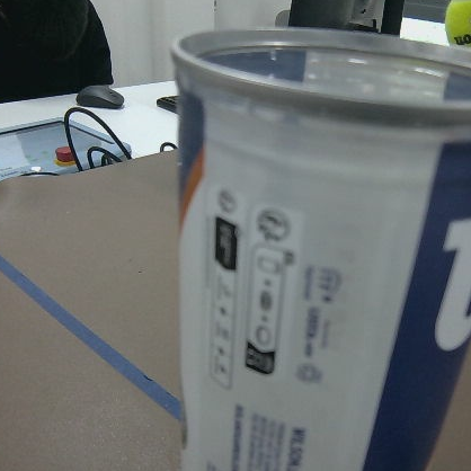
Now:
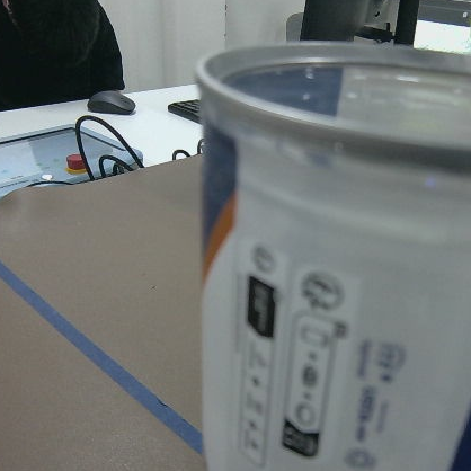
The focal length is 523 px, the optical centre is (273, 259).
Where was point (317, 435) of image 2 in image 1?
[273, 353]
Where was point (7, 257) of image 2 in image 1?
out of view
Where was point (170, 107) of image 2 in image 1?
[159, 102]
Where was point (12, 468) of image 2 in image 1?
[4, 436]
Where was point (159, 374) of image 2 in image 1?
[145, 352]
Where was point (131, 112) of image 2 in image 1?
[120, 106]
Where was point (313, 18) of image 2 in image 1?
[299, 15]
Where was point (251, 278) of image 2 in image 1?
[218, 219]
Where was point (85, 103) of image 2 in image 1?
[73, 97]
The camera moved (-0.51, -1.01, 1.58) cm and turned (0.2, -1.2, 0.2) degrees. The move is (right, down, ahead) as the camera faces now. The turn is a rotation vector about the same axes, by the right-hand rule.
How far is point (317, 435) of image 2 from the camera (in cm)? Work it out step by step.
In image 1: (273, 353)
Lens distortion: small
Without the rotation = (273, 353) rotated by (-0.2, 1.2, -0.2) degrees = (284, 355)
Shift in y = 355 − 435 = -80 px
Pixels from centre = 355 − 259 = 96 px
Depth = (focal length × move down − pixels from centre × move ahead) ÷ shift = (523 × (-1.01) − 96 × 1.58) ÷ (-80) = (-528.23 − 151.68) ÷ (-80) = -679.91 ÷ (-80) = 8.5 cm
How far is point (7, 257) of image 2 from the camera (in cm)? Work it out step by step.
In image 1: out of view, so can't triangulate
Depth ≈ 42.9 cm
